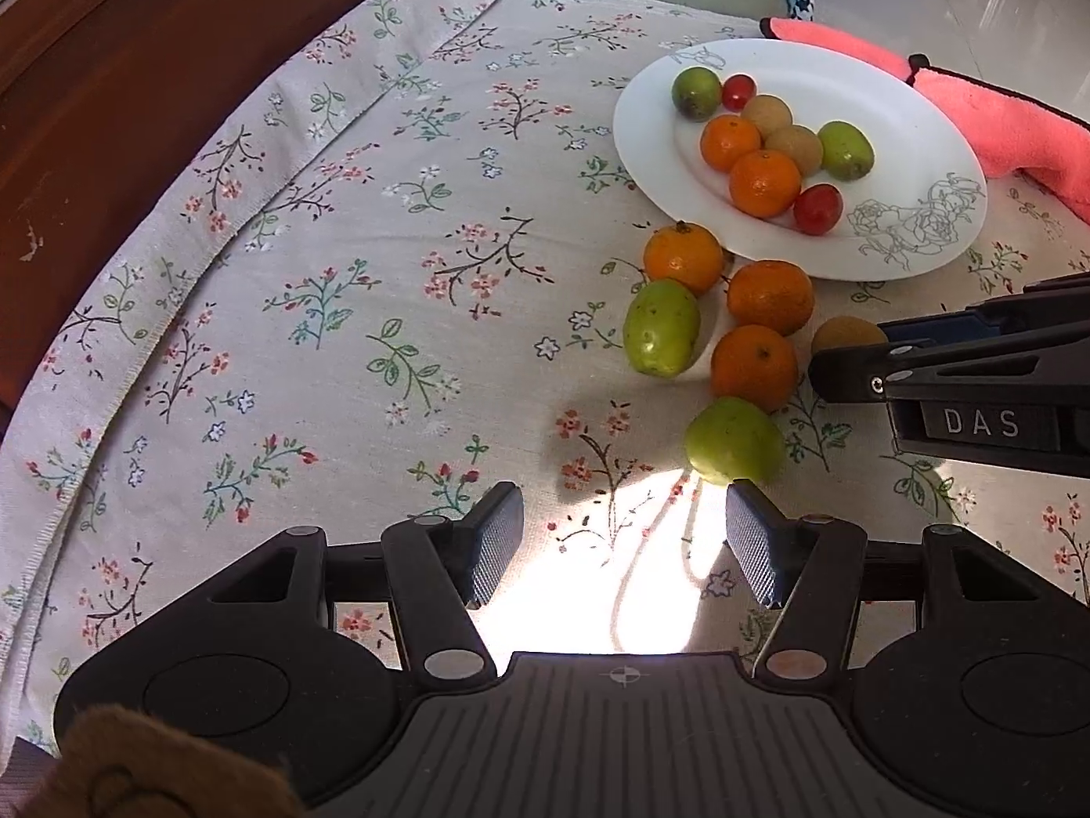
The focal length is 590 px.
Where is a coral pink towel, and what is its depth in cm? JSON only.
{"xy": [1011, 132], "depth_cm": 29.0}
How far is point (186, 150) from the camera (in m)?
0.235
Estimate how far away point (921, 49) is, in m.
1.093
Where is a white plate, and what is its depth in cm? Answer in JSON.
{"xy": [920, 206], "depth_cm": 27.0}
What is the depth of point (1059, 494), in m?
0.200
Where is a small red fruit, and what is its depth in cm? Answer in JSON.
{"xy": [820, 206], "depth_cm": 24.7}
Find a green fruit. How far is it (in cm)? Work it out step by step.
Pixel: (663, 316)
Opposite edges: (650, 374), (673, 279)
Apparent span = sqrt((673 - 650)^2 + (374 - 279)^2) = 98 px
True span: about 3.6 cm
Depth = focal length * true span / apparent span = 590 * 3.6 / 98 = 21.7 cm
